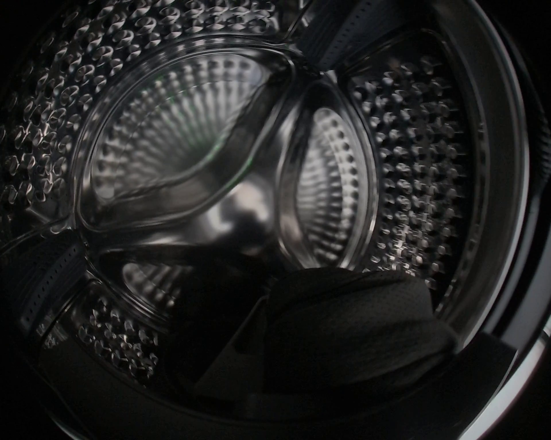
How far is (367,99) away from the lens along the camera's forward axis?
0.171 meters

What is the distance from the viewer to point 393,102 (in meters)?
0.143

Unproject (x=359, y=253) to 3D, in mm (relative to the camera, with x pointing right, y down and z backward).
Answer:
(170, 68, -274)

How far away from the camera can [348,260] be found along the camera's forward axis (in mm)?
277

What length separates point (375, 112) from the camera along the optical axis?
176 mm

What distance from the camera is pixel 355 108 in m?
0.195

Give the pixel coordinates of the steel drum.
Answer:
(189, 144)

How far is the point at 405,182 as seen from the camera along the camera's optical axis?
192 millimetres

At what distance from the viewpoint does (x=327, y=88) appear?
182 mm

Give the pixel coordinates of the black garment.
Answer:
(350, 326)

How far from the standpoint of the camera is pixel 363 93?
16.8 cm
